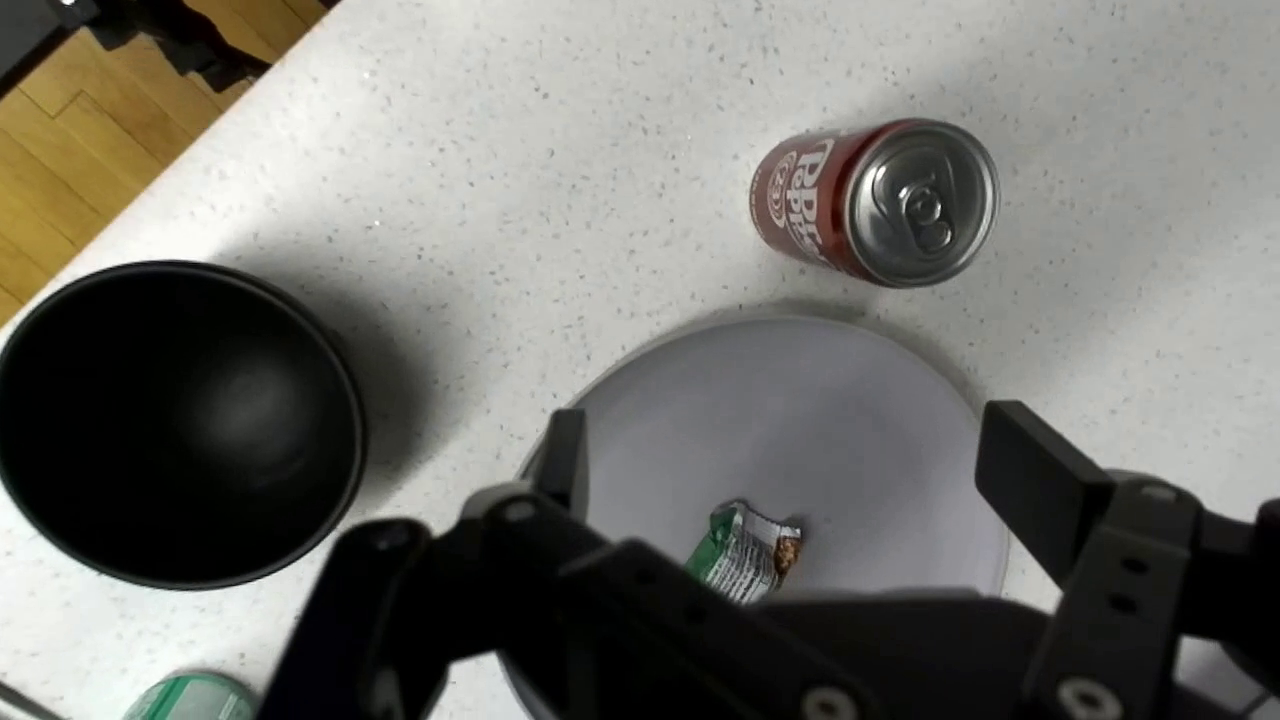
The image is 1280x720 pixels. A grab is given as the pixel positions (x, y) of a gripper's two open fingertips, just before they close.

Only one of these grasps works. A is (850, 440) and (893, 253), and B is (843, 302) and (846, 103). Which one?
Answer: B

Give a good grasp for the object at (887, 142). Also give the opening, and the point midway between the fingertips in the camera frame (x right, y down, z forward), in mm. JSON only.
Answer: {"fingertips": [[869, 307], [893, 97]], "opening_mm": 76, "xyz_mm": [86, -53, 267]}

